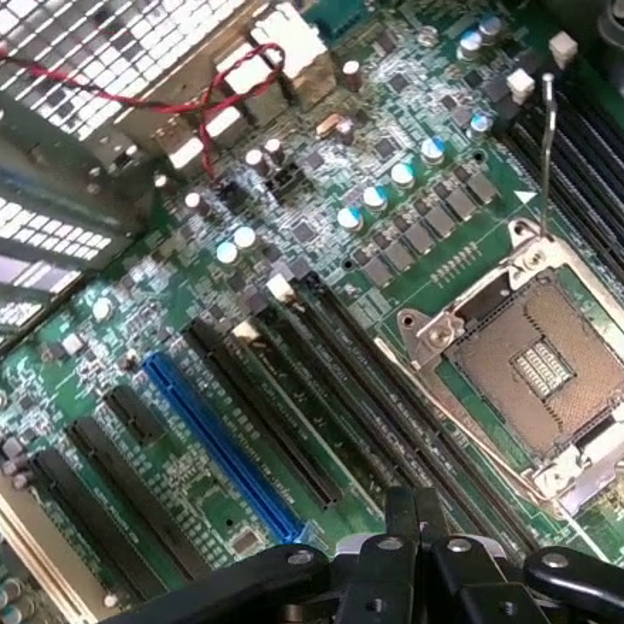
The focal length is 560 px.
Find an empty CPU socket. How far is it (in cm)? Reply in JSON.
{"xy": [541, 362], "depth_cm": 21.6}
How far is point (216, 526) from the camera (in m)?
0.225
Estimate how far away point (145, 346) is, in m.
0.227
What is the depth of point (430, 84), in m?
0.221
